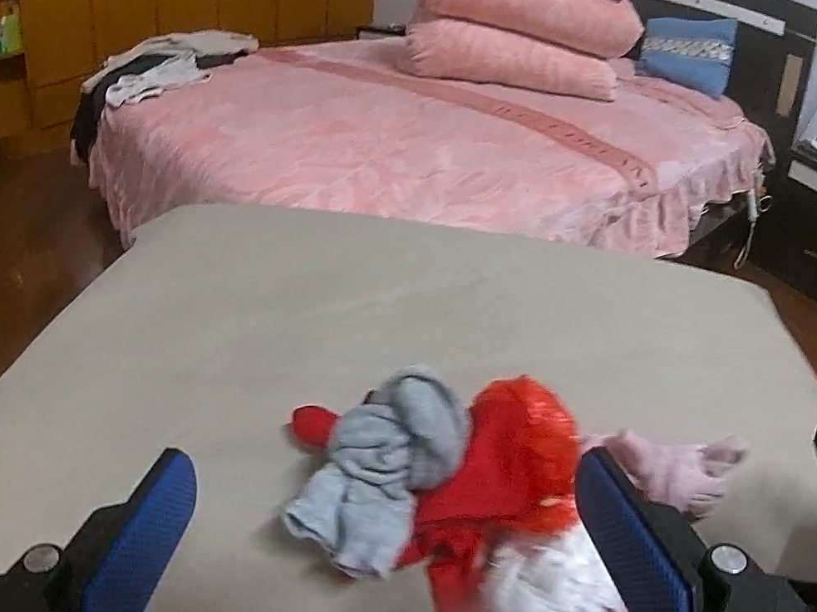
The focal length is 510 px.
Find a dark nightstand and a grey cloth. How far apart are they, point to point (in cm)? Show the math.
Dark nightstand: pixel (814, 246), depth ≈ 129.0 cm
Grey cloth: pixel (398, 444), depth ≈ 18.1 cm
Gap in the image plane ≈ 149.9 cm
Depth gap = 129.0 - 18.1 = 110.9 cm
Straight-line distance = √(gap in the image plane² + depth gap²) = √(149.9² + 110.9²) = 186.5 cm
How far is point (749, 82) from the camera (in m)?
1.474
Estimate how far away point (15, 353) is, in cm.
105.6
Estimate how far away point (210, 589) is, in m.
0.179
